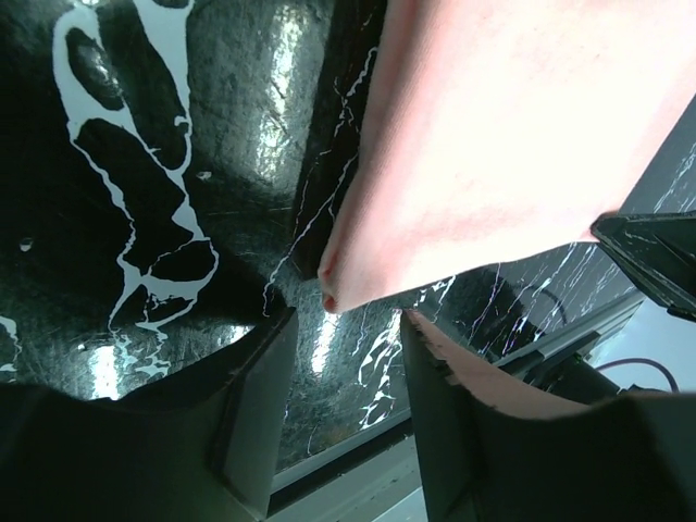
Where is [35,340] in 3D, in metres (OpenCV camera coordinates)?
(-0.074, 0.018, 0.099)

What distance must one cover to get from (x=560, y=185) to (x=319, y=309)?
0.434 ft

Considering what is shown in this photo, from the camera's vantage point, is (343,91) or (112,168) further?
(343,91)

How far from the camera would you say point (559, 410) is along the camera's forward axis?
2.51 inches

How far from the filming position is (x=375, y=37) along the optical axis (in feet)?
0.363

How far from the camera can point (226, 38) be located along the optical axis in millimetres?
88

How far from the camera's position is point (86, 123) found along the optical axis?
81mm

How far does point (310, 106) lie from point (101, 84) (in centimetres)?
4.8

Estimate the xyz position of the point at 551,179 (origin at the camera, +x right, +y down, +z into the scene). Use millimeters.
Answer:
(94, -39, 195)

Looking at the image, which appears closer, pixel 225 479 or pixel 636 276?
pixel 225 479

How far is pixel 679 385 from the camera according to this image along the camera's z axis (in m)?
0.694

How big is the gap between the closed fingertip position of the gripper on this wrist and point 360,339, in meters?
0.047

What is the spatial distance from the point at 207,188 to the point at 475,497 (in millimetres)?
88

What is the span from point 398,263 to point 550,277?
20.9 cm

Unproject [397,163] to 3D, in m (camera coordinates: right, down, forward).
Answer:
(0.014, -0.030, 0.126)

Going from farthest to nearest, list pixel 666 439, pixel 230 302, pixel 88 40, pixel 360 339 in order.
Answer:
pixel 360 339 → pixel 230 302 → pixel 88 40 → pixel 666 439

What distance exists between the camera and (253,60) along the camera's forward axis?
0.094m

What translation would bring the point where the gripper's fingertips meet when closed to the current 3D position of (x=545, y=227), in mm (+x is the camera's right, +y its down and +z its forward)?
(105, -39, 73)

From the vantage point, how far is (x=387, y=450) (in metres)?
0.302

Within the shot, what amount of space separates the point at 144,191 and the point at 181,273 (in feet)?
0.086

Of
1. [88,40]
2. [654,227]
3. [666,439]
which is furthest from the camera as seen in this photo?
[654,227]

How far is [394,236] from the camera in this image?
0.148m

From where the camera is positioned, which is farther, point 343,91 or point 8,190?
point 343,91

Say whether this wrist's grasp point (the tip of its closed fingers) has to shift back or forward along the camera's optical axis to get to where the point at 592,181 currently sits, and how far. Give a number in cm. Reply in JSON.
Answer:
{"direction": "forward", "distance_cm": 7.2}

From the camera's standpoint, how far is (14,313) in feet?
0.304

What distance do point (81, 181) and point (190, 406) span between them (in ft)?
0.179

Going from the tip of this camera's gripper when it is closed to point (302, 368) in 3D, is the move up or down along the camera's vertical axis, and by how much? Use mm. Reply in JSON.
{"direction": "down", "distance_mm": 24}
